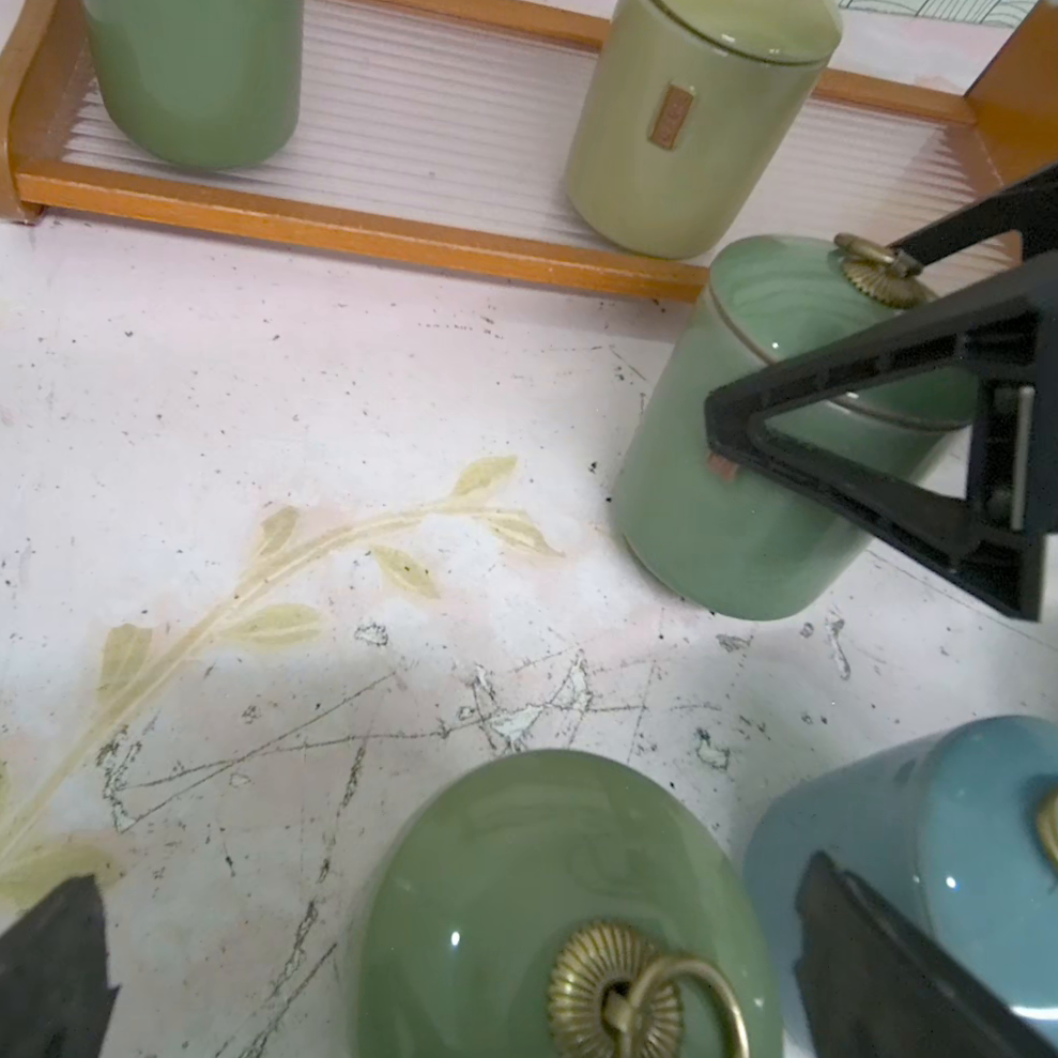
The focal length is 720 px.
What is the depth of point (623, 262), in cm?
29.2
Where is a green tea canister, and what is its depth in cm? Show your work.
Position in the image: (189, 30)
Opposite edges: (87, 28), (302, 28)
Size in the image = 302 − 87 = 215 px
Actual size ≈ 7.0 cm
Depth = focal length × actual size ÷ size in the image = 720 × 7.0 ÷ 215 = 23.4 cm
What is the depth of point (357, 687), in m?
0.21
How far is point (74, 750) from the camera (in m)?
0.19
